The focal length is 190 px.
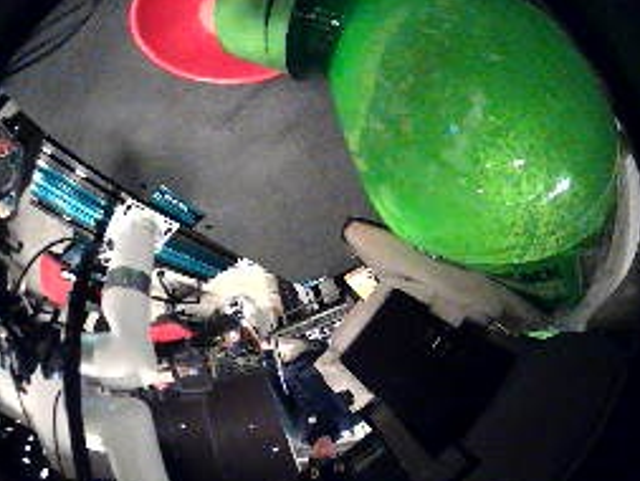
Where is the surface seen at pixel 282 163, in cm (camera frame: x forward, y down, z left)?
(29.2, -12.3, 5.8)

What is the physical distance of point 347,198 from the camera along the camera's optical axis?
399 mm

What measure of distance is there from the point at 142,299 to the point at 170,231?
7.42 inches

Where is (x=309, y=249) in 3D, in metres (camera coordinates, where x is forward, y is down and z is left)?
(0.482, 0.022, 0.025)

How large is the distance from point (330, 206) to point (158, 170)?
1.034 feet

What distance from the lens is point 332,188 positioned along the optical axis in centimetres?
36.5

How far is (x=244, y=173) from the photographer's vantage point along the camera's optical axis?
28.1cm

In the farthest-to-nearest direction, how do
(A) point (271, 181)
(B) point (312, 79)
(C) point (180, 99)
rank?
(A) point (271, 181)
(B) point (312, 79)
(C) point (180, 99)

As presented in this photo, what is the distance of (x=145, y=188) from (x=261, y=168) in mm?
193

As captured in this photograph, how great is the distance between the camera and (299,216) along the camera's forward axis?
389 millimetres

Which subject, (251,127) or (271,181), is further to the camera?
(271,181)

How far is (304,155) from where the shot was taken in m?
0.30

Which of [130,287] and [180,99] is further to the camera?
[130,287]

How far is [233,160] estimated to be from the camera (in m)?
0.26

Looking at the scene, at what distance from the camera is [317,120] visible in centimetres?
26.1

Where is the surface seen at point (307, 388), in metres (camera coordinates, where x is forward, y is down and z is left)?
(1.090, 0.997, 0.068)

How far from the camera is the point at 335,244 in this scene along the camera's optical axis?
1.662 ft

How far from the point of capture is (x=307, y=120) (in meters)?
0.26

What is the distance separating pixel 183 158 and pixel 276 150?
0.14 metres

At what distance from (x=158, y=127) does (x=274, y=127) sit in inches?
6.35

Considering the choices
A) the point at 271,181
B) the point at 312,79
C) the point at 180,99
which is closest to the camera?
the point at 180,99

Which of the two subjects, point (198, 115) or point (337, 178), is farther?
point (337, 178)

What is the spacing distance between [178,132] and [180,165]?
5.0 centimetres
